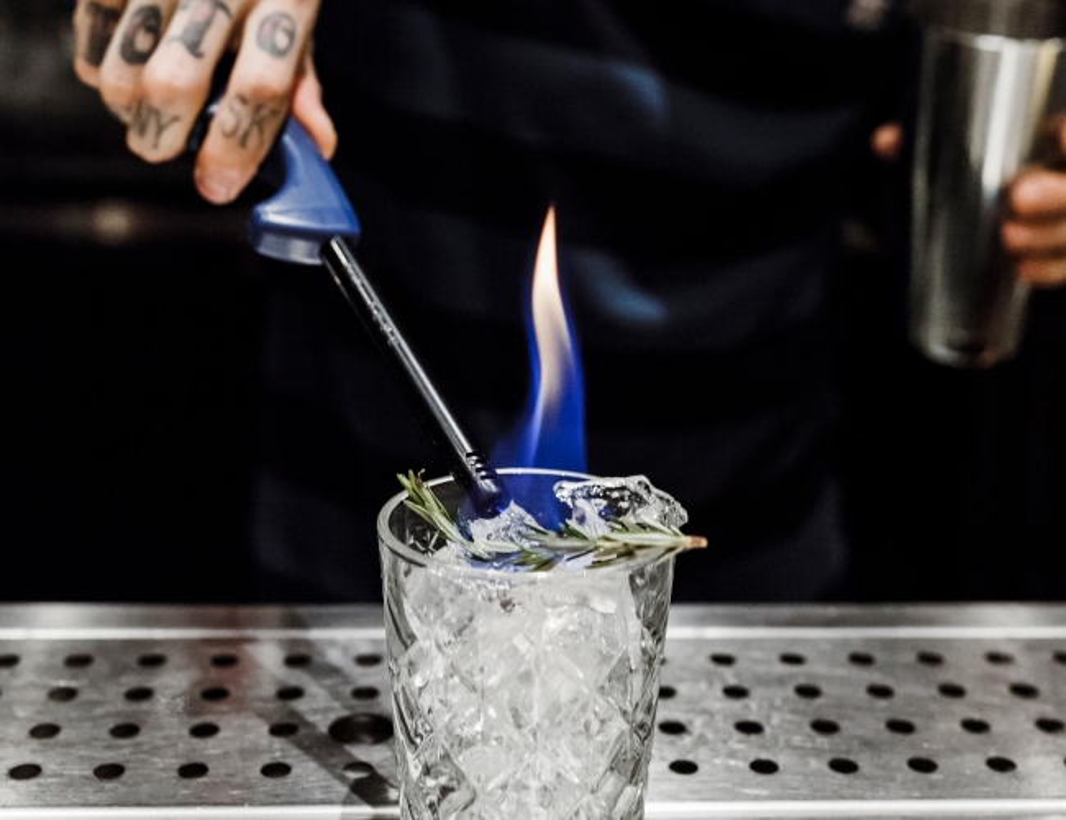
[request] How far back from the lens is the drainage hole at pixel (361,728)? (in centimeters) Number only.
[reply] 65.3
[request] What does the ice cube at pixel (620,502) measure lengthwise? (in centimeters) Number only.
[reply] 3.8
[request] What's the overall length of the rosemary sprig at pixel (551,543)? (in centimeters) Number only.
[reply] 8.4
[request] Roughly how long would you say the drainage hole at pixel (361,728) is? (in centimeters) Number only.
[reply] 2.0
[request] Range to the rosemary sprig at pixel (551,543)? (in centimeters) Number only.
[reply] 54.1
